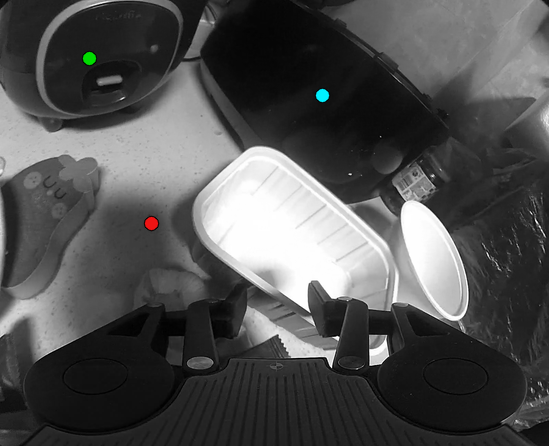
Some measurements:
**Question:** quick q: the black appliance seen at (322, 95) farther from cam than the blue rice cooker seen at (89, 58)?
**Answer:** Yes.

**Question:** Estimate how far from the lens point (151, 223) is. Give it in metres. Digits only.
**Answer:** 0.165

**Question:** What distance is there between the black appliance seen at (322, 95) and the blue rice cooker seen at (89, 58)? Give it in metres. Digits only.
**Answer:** 0.180

